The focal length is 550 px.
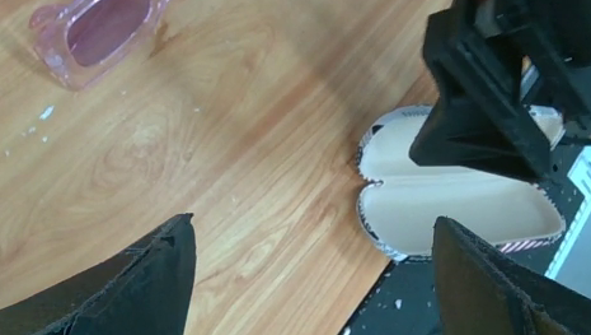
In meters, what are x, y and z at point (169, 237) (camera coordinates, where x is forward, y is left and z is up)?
(0.123, 0.028, -0.015)

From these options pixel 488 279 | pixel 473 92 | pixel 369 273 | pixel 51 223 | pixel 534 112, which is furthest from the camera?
pixel 369 273

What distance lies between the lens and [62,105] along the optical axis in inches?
11.31

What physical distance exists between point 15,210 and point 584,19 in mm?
268

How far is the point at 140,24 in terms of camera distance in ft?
0.974

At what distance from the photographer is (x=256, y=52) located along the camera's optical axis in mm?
340

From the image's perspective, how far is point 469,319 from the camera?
11.2 cm

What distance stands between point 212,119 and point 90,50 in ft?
0.252

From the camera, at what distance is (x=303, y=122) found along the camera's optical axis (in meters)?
0.350

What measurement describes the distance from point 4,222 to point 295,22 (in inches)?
7.98

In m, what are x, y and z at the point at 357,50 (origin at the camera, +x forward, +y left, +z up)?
(0.374, -0.043, 0.080)

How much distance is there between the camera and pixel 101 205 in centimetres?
29.1

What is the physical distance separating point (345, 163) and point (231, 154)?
0.258 feet

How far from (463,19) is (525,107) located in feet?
0.179

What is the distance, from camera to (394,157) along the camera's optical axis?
0.346 meters

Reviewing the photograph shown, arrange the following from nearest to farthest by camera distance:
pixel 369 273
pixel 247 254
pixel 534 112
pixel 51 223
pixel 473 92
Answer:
pixel 473 92, pixel 534 112, pixel 51 223, pixel 247 254, pixel 369 273

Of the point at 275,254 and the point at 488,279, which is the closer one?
the point at 488,279

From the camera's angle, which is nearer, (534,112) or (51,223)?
(534,112)

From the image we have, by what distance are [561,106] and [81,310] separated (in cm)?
21.3

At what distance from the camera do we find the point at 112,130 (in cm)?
29.7

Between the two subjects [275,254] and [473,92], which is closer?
[473,92]

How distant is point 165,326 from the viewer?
4.74 inches

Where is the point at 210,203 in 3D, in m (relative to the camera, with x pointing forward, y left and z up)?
(0.319, 0.048, -0.020)
